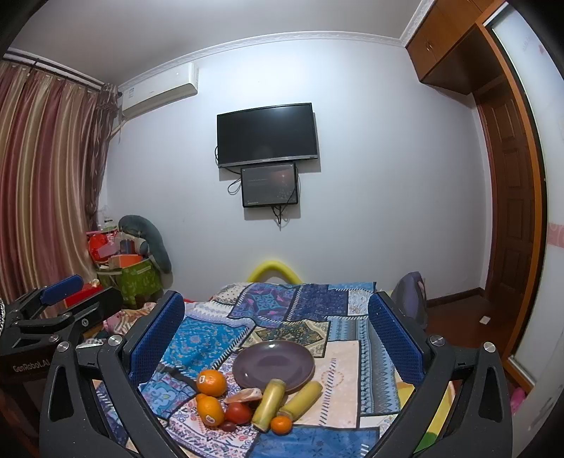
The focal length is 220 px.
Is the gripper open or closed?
It is open.
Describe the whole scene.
A black gripper with blue pads reaches toward a patchwork cloth holding a dark plate and a group of orange, red and pale green produce. Behind it is a pale wall with two dark screens mounted one above the other. Striped curtains and an air conditioner are on the left, and a brown wooden door is on the right.
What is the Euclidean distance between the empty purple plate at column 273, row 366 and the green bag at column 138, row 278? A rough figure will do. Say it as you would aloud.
One hundred forty-four centimetres.
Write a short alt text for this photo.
A robot gripper faces a patchwork cloth with a plate and several fruits and vegetables in a room with pale walls.
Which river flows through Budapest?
The Danube flows through Budapest.
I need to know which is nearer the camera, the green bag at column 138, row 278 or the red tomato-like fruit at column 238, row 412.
The red tomato-like fruit.
